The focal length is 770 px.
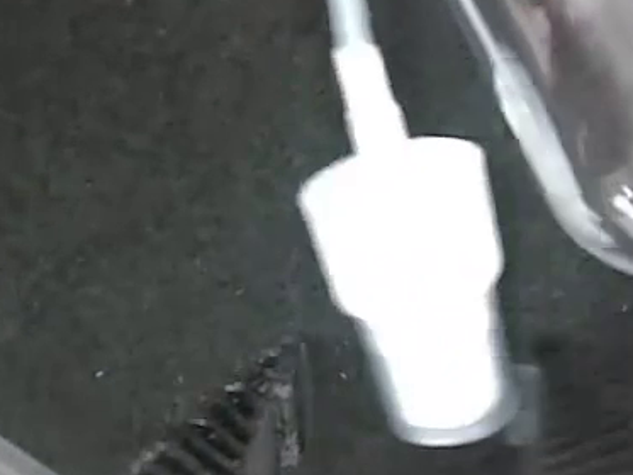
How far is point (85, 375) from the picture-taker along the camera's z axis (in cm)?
12.3

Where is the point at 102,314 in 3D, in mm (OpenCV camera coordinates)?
(-32, 12, 120)

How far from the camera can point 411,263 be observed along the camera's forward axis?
4.08 inches

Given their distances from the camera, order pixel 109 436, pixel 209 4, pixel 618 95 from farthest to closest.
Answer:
pixel 109 436, pixel 209 4, pixel 618 95

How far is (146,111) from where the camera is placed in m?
0.109

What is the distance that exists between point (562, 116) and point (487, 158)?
22 mm

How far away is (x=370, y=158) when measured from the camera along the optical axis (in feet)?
0.341

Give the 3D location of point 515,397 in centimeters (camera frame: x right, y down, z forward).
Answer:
(3.1, 2.5, 11.6)

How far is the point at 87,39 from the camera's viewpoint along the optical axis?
0.106m

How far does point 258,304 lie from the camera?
0.388 feet

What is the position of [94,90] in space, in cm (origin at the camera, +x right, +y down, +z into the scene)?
(-3.0, -2.0, 10.9)

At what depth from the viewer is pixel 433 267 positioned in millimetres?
104

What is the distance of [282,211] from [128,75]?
2.8cm

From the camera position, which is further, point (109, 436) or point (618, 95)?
point (109, 436)

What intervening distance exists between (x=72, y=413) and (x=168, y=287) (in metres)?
0.028

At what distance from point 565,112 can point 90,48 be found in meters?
0.063

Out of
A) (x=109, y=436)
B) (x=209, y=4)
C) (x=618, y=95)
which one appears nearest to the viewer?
(x=618, y=95)

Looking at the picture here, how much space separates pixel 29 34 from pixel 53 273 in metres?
0.034

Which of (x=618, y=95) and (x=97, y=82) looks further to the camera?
(x=97, y=82)

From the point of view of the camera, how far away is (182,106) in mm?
109

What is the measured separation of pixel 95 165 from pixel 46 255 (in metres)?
0.016

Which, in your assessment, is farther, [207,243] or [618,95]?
[207,243]

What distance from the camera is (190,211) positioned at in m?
0.114
